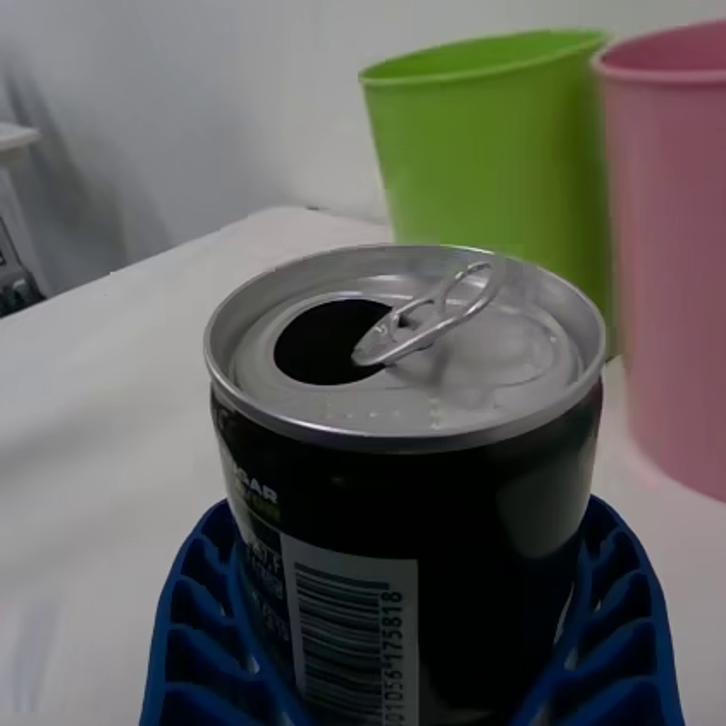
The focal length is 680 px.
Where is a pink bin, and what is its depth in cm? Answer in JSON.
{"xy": [718, 166], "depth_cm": 27.8}
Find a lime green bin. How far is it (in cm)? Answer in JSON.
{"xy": [506, 143], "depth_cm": 39.0}
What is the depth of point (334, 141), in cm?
83.7
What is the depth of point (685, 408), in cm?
34.8
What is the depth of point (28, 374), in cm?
63.5
